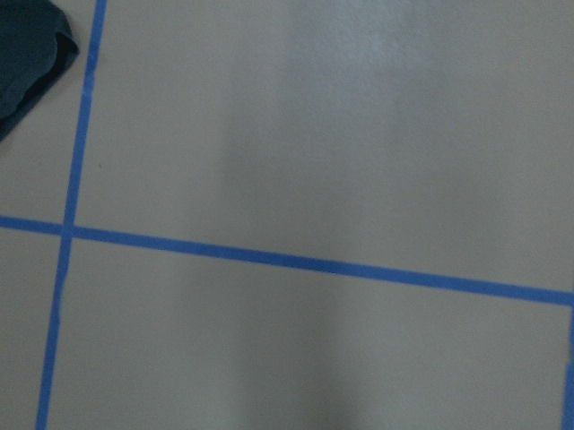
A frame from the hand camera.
Taking depth into account, the spot at column 347, row 413 and the spot at column 85, row 322 are 20.3 cm apart.
The spot at column 212, row 245 appears at a camera distance of 30.3 cm.
The estimated depth of the spot at column 85, row 322 from the camera is 31.1 cm.
